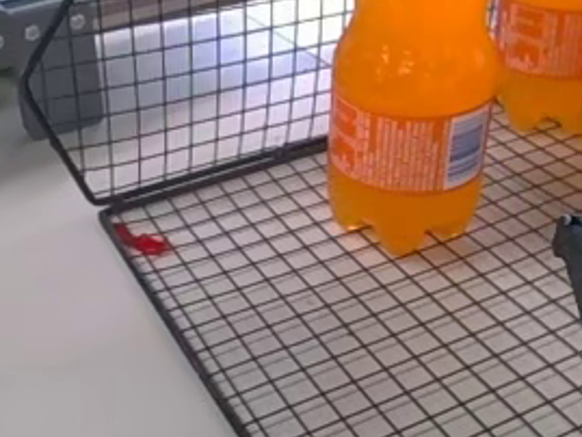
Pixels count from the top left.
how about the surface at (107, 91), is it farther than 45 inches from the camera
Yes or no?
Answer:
No.
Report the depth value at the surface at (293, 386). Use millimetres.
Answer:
It's roughly 298 millimetres from the lens.
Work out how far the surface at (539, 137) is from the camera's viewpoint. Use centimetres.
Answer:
That's 43.5 centimetres.
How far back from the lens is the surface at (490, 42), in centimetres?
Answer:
Its depth is about 32.7 centimetres.
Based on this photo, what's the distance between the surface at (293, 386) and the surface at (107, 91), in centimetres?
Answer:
The distance is about 24.1 centimetres.
